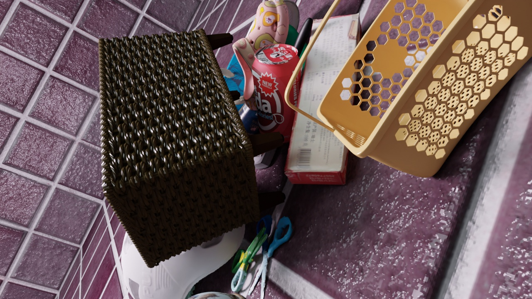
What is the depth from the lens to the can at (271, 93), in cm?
58.9
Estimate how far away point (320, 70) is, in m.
0.513
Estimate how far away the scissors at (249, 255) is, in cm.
55.6
